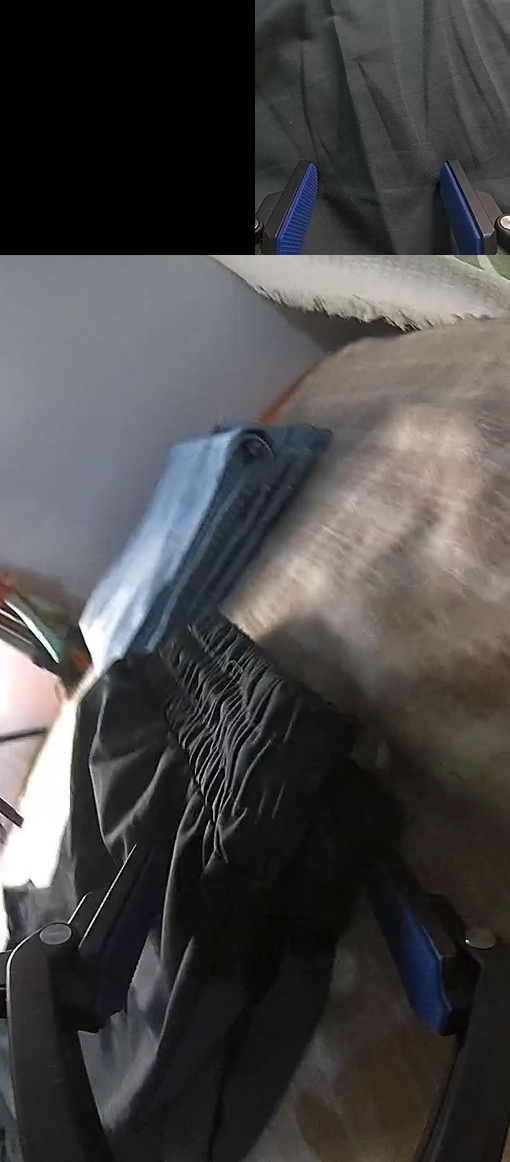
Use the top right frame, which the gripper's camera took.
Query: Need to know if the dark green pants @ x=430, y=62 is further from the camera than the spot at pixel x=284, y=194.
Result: yes
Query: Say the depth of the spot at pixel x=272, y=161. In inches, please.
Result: Seen from the camera, the spot at pixel x=272, y=161 lies at a depth of 4.8 in.
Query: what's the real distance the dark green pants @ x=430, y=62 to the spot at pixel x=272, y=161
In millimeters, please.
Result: The dark green pants @ x=430, y=62 and the spot at pixel x=272, y=161 sit about 86 mm from each other.
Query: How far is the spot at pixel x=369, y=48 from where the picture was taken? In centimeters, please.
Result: In camera coordinates, the spot at pixel x=369, y=48 has a depth of 14.0 cm.
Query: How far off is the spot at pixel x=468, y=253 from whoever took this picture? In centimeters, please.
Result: Along the camera's viewing axis, the spot at pixel x=468, y=253 is 7.8 cm out.
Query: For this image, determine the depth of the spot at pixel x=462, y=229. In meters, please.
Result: Relative to the camera, the spot at pixel x=462, y=229 sits at a depth of 0.085 m.
